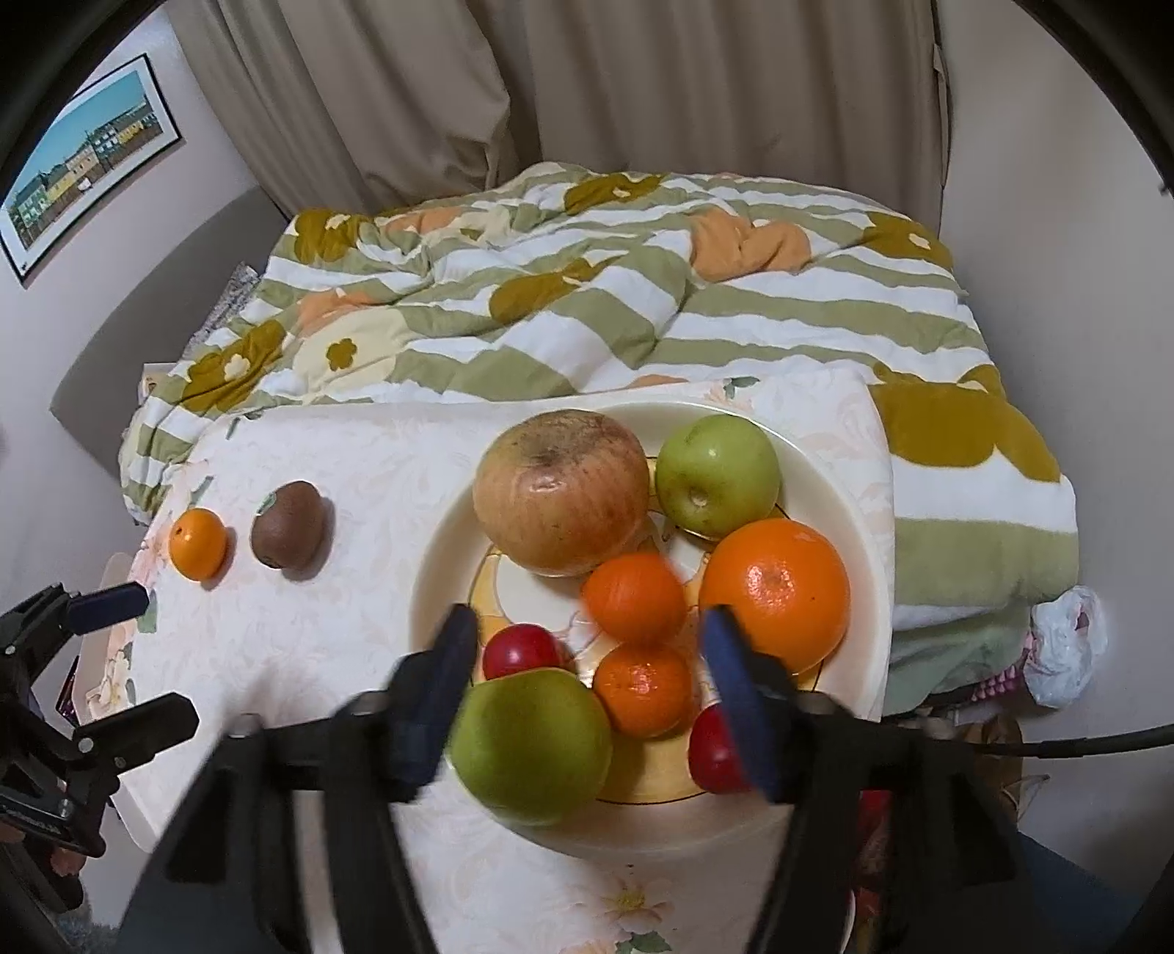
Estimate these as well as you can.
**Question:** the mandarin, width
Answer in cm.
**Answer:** 3.4

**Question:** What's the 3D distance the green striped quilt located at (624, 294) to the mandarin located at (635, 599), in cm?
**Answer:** 50.9

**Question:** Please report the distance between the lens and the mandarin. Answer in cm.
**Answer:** 14.9

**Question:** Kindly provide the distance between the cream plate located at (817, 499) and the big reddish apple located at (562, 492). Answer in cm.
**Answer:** 10.9

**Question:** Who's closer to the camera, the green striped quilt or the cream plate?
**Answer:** cream plate

